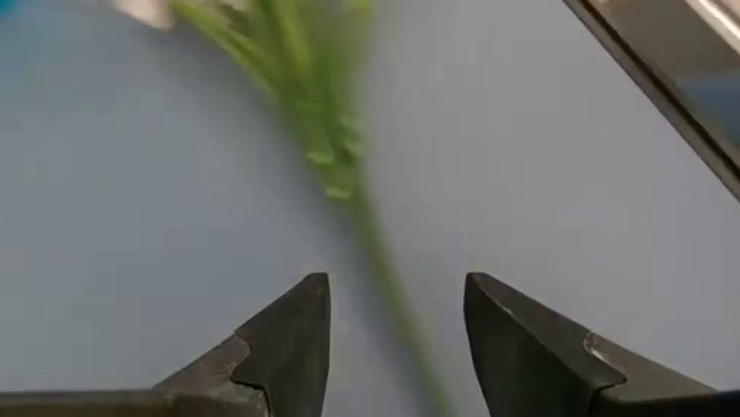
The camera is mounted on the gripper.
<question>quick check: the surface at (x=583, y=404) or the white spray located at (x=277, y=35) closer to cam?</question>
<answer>surface at (x=583, y=404)</answer>
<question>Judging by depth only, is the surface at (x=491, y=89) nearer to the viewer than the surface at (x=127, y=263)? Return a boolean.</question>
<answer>False</answer>
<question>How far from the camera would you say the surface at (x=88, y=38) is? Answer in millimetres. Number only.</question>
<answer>213</answer>
